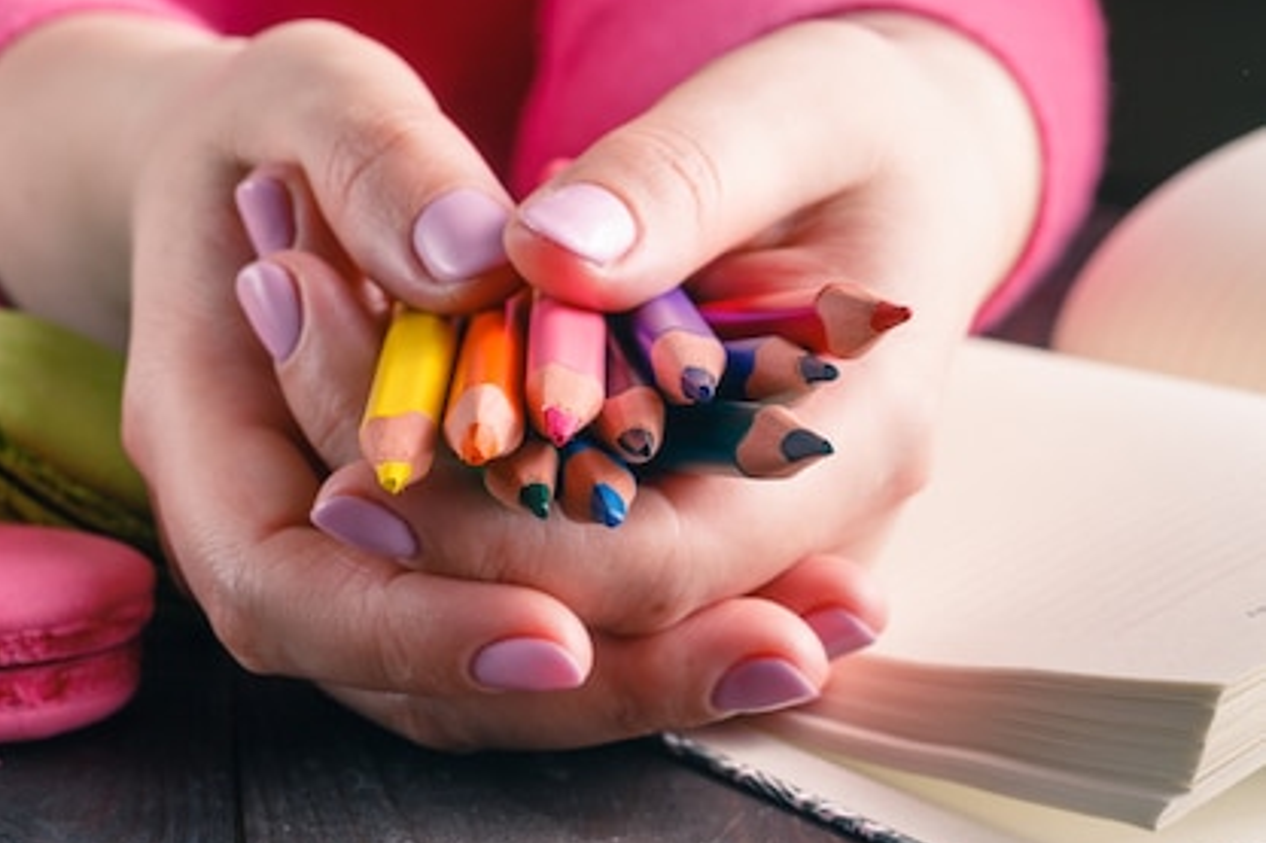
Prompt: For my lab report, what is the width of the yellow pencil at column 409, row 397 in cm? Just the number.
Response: 0.7

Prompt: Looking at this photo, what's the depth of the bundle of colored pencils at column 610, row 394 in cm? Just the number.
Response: 39.2

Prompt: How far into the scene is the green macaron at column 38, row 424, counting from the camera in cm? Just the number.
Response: 47.8

